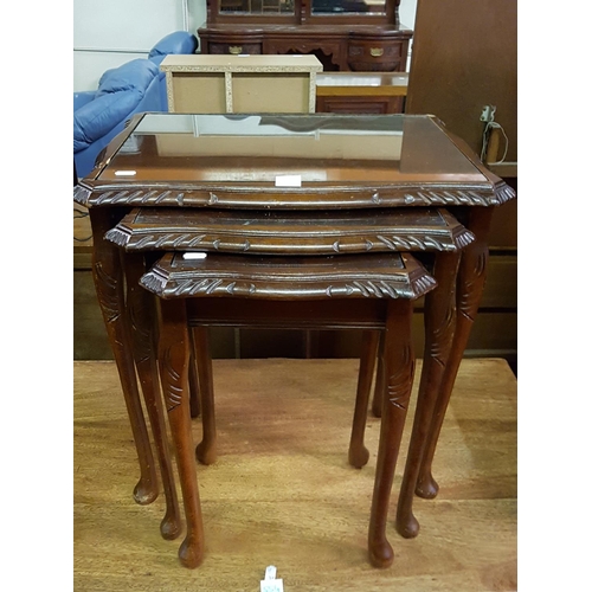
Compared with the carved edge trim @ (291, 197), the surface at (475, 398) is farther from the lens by 529 mm.
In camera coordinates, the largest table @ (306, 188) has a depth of 1067 mm.
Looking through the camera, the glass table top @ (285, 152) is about 1181 mm away.
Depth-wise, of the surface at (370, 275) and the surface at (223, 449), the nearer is the surface at (370, 275).
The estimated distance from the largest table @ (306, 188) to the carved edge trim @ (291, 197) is 22 mm.
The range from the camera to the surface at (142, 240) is 1032 mm.
